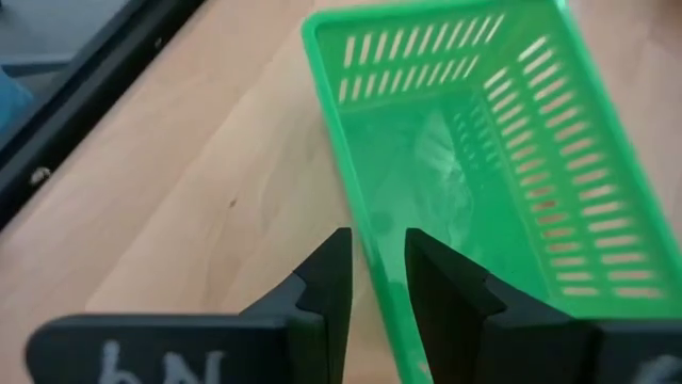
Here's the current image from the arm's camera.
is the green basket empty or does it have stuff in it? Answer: The green basket looks empty.
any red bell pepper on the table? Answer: No, none in view.
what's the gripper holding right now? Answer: Nothing, the jaws are empty.
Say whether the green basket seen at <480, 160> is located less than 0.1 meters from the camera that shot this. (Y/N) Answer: N
